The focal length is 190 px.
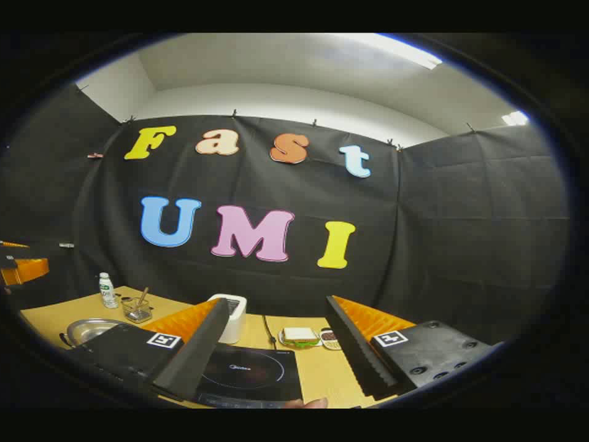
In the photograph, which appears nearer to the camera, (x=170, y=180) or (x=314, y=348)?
(x=314, y=348)

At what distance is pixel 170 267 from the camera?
2.299ft

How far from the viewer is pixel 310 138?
0.873m

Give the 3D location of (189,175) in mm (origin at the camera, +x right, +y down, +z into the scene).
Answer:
(-491, -262, 760)

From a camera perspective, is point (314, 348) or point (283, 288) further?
point (283, 288)

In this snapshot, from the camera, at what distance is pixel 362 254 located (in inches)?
33.62

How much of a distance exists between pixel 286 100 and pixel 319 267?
1.148 meters

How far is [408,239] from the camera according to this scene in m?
0.827

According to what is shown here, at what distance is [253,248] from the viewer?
2.543ft

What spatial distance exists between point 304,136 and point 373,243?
0.707m

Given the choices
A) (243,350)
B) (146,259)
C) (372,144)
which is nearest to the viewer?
(243,350)

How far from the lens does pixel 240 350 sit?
37.1 centimetres

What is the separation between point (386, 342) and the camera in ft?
0.200

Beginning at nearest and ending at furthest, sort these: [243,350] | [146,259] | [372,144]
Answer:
[243,350] < [146,259] < [372,144]

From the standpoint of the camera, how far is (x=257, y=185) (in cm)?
80.4

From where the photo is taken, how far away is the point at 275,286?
773 mm

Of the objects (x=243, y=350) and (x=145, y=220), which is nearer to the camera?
(x=243, y=350)

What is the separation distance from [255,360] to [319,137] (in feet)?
3.592

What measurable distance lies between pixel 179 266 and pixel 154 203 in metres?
0.383

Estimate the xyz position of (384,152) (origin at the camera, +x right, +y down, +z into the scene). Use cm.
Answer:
(55.4, -47.9, 94.2)

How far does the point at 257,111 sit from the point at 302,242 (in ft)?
2.922

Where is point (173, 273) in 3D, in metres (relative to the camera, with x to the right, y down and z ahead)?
(-0.563, 0.271, 0.701)

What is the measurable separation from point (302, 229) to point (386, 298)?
63.6cm
